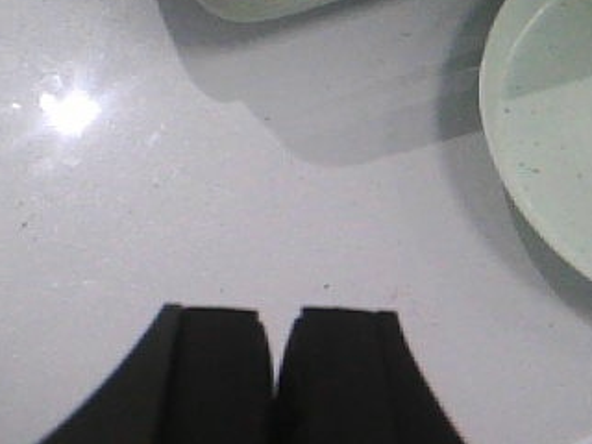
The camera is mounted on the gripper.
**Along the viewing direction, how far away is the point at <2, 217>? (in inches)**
15in

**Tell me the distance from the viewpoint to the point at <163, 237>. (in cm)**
37cm

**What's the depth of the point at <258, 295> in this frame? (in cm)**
36cm

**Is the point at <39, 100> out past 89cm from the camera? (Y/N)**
N

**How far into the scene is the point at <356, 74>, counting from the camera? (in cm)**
39cm

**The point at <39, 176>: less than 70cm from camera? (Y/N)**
Y

